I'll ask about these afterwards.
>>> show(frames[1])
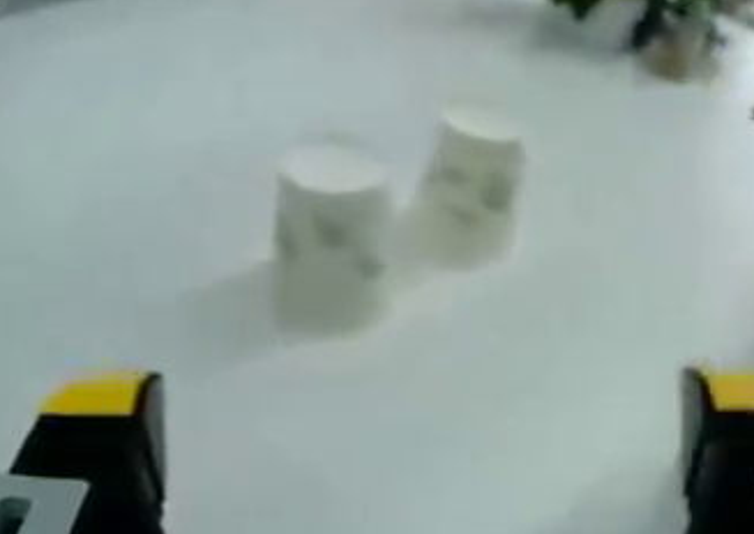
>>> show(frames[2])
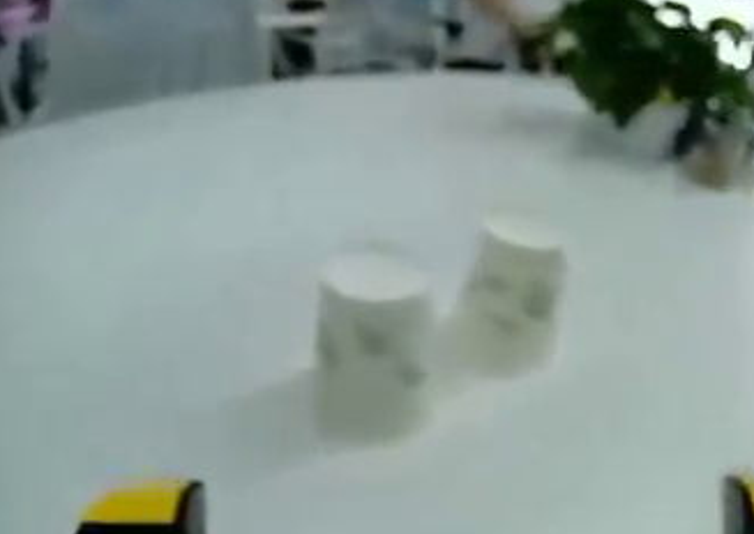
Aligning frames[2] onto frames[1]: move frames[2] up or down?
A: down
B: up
B
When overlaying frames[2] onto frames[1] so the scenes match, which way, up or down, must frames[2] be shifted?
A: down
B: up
B
